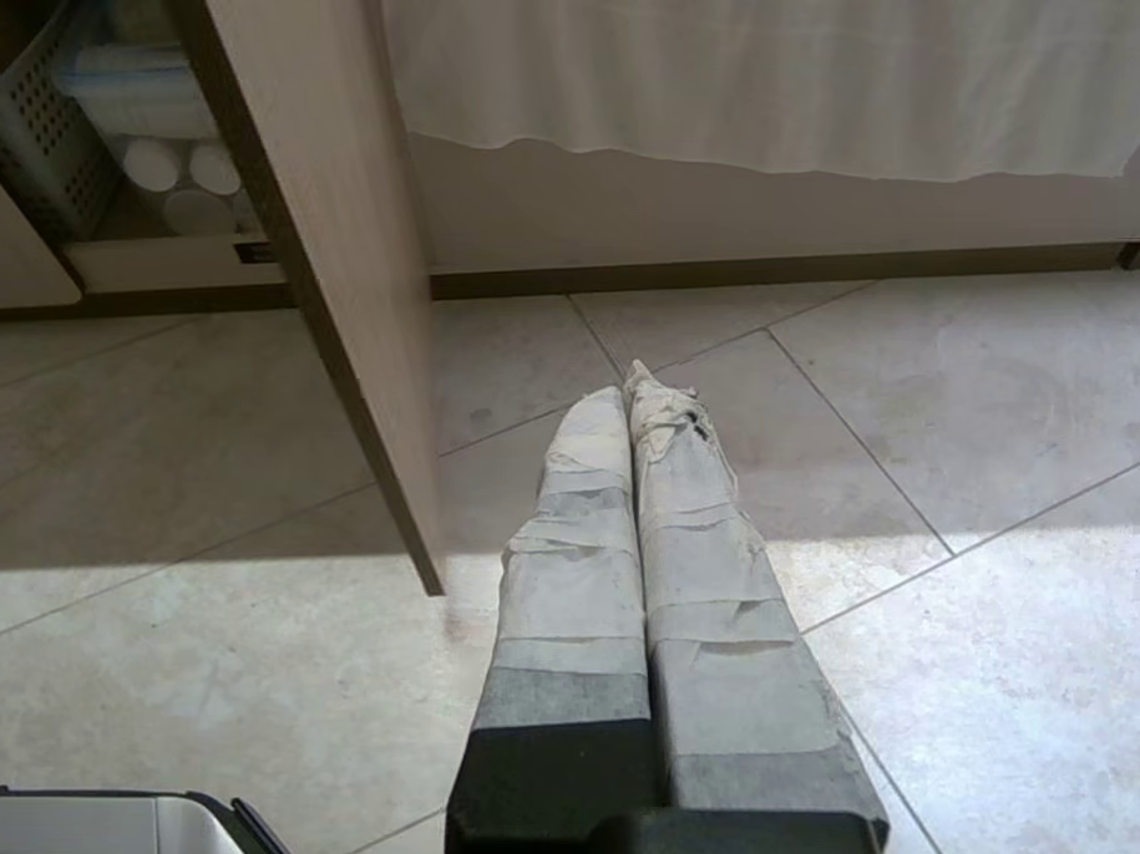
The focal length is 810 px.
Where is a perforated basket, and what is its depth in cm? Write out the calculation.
Location: (30, 132)
Opposite edges: (15, 61), (113, 193)
Size in the image = √((113 - 15)² + (193 - 61)²) = 164 px
Actual size ≈ 17.9 cm
Depth = focal length · actual size / size in the image = 810 · 17.9 / 164 = 88.4 cm
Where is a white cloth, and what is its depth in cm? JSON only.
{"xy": [866, 89], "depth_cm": 78.0}
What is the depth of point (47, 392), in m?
0.980
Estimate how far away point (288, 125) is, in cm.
38.5
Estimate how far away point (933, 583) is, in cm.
79.5
